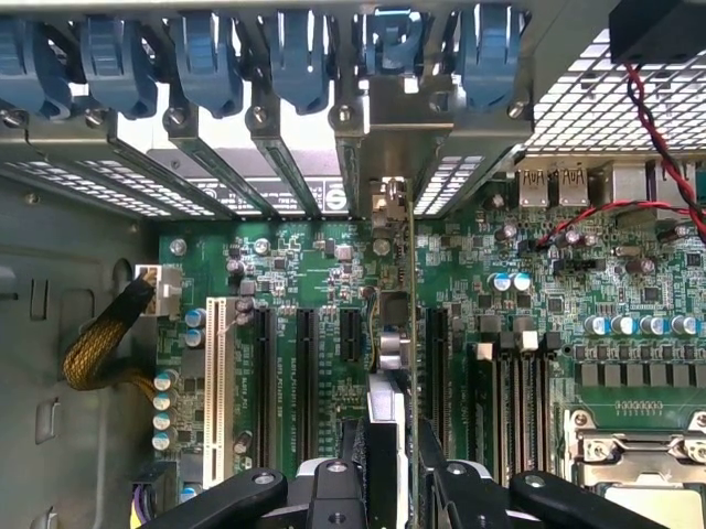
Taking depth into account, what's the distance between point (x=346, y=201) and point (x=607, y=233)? About 13.0 cm, straight-line.
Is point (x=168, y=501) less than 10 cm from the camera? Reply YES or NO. NO
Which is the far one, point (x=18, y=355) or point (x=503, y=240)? point (x=503, y=240)
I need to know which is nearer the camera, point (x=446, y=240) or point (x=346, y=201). Looks like point (x=346, y=201).
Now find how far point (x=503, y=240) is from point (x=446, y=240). About 2.8 cm apart.
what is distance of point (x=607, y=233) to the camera Roughly 20.9 cm.
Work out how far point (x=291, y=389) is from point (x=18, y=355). Somewhere around 11.0 cm.
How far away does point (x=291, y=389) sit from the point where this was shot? Approximately 20.9 cm.
